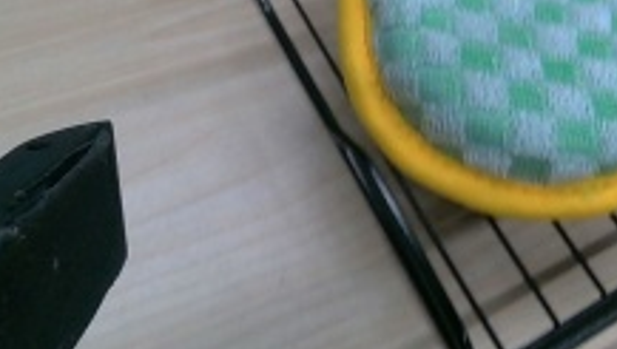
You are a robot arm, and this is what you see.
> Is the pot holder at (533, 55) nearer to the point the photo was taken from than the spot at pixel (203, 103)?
yes
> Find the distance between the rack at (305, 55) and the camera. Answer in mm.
approx. 242 millimetres
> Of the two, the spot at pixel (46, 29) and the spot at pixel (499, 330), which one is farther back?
the spot at pixel (46, 29)
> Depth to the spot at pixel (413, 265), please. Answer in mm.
approx. 205 millimetres
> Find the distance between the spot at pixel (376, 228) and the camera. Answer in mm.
approx. 211 millimetres
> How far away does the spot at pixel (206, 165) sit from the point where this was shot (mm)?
approx. 218 millimetres
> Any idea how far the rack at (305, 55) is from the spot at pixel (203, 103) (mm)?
approx. 45 millimetres
